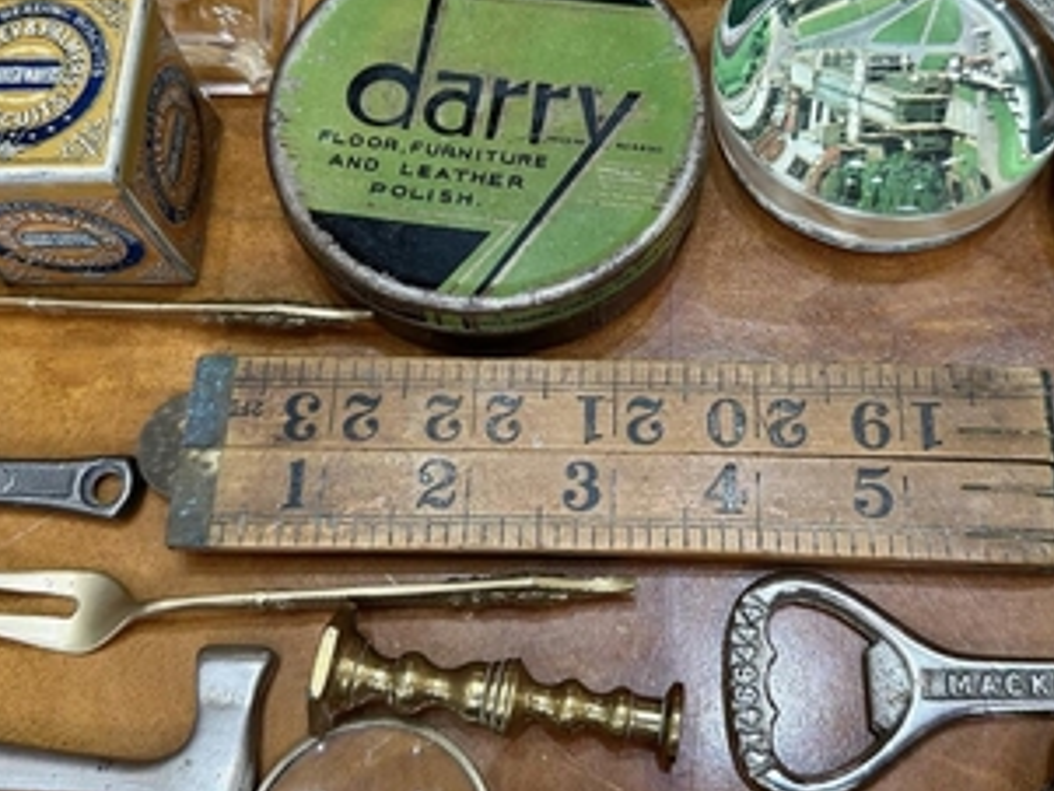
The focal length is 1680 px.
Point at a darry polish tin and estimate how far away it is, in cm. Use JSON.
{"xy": [488, 138], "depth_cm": 30.9}
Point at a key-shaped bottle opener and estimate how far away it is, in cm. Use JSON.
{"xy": [943, 687], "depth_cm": 28.7}
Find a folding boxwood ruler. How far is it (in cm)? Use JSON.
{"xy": [614, 460], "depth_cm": 29.8}
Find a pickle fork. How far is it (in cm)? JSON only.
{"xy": [127, 607], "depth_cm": 29.7}
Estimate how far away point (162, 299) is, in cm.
32.2
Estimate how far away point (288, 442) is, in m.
0.300
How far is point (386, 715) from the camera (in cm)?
28.6
